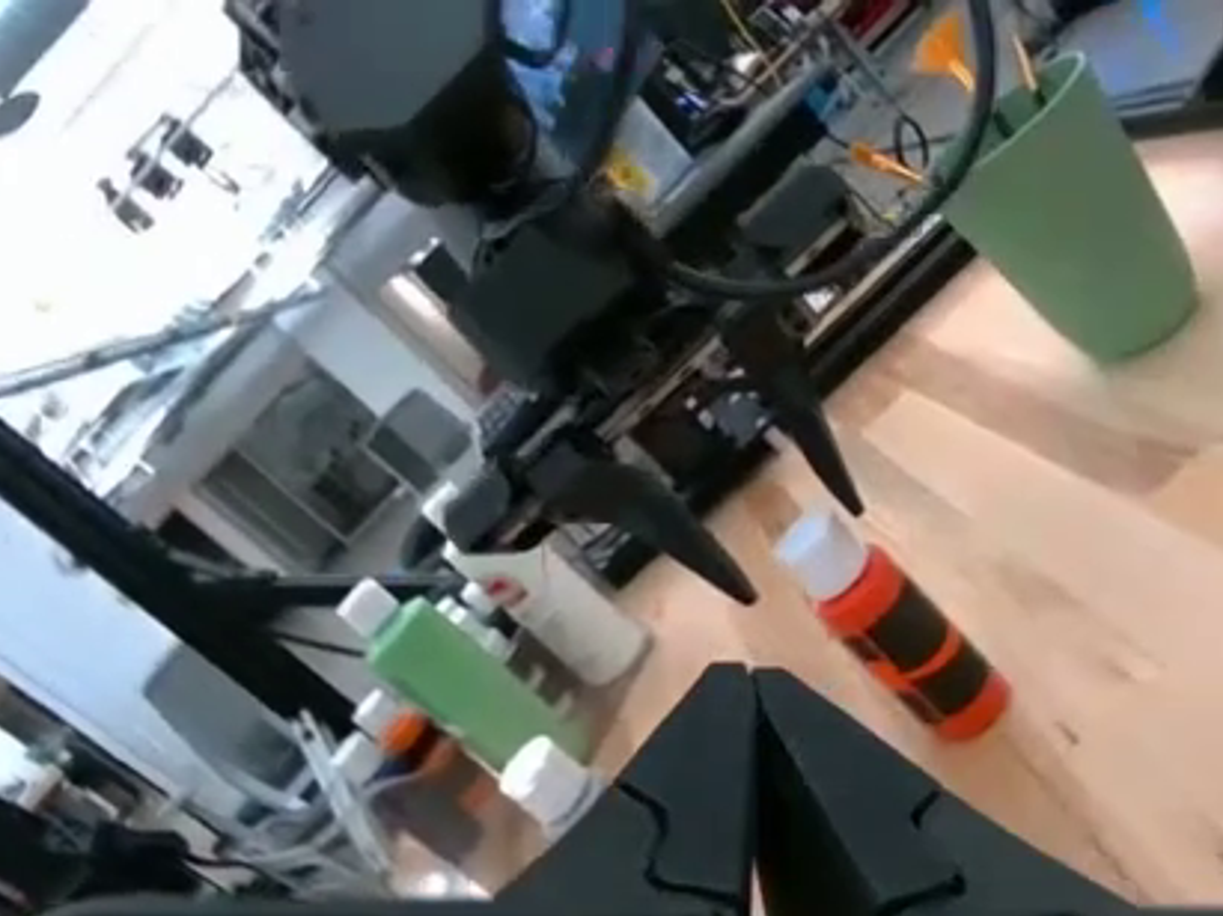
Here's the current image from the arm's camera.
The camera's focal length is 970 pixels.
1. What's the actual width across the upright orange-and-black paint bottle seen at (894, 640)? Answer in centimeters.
3.2 centimeters
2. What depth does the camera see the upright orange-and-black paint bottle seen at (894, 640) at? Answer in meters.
0.336 meters
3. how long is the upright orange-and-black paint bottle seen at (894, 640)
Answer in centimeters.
10.3 centimeters
